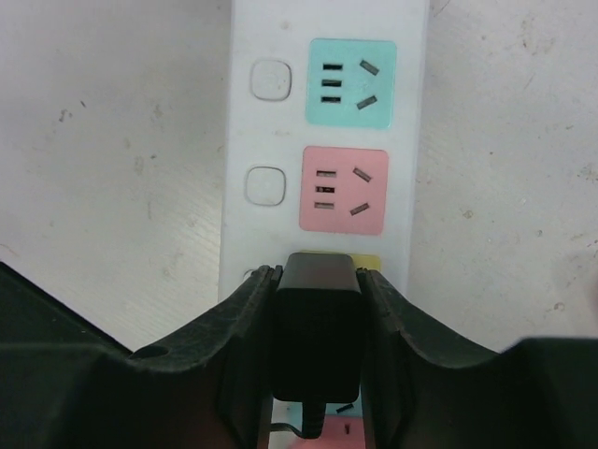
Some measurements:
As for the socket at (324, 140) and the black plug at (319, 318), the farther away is the socket.
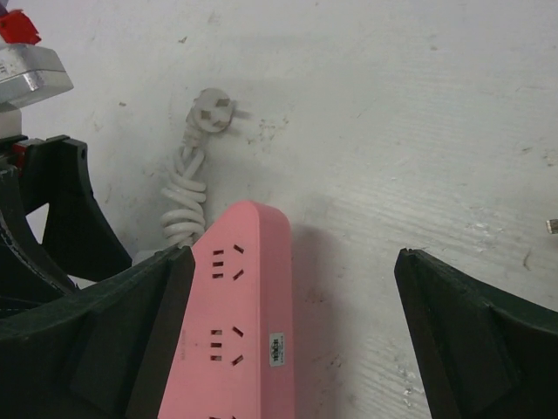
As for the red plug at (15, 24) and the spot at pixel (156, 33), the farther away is the spot at pixel (156, 33).
